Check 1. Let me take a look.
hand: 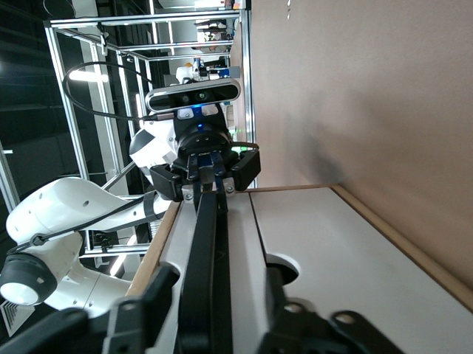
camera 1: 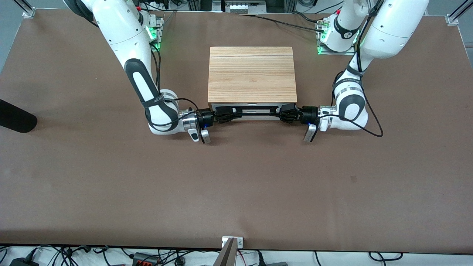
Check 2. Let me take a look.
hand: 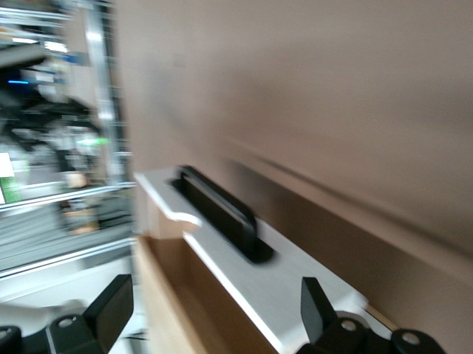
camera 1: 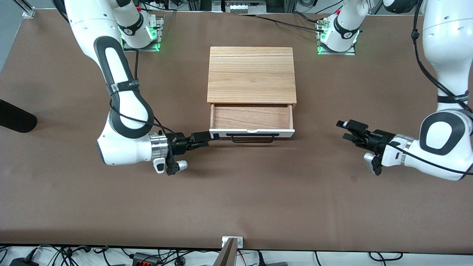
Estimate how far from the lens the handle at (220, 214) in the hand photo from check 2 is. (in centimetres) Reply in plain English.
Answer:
Roughly 31.8 cm.
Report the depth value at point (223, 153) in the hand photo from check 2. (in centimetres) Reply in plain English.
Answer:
The camera is 56.6 cm from point (223, 153) in the hand photo from check 2.
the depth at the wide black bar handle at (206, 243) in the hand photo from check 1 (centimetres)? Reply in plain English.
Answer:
It's roughly 16.3 cm from the lens.
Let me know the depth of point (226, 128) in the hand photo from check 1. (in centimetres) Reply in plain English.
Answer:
Estimated at 36.6 cm.
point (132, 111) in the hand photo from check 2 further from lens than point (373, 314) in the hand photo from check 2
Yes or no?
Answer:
Yes
